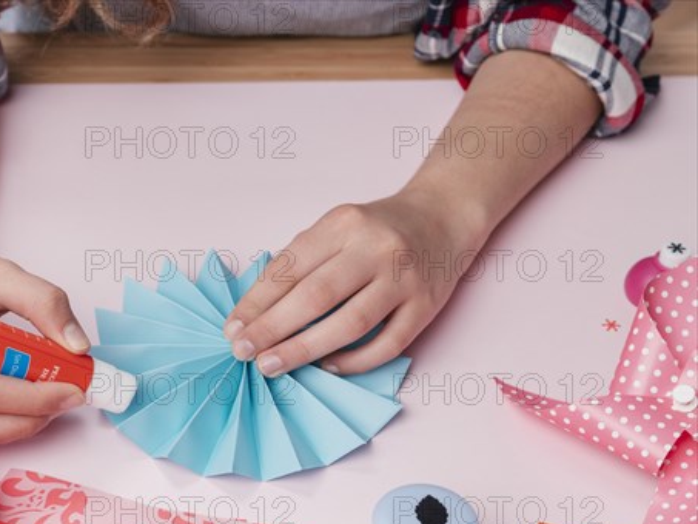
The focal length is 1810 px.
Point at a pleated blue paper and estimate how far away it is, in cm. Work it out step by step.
Location: (231, 390)
Endpoints: (99, 325), (364, 443)
Size in pixels = √((364 − 99)² + (443 − 325)²) = 290 px
True size ≈ 15.7 cm
Distance = focal length × true size / size in pixels = 1810 × 15.7 / 290 = 98.0 cm
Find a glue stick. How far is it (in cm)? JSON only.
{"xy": [30, 358], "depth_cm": 93.6}
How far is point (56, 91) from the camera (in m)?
1.215
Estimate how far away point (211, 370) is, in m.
0.987
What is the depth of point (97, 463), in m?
0.967
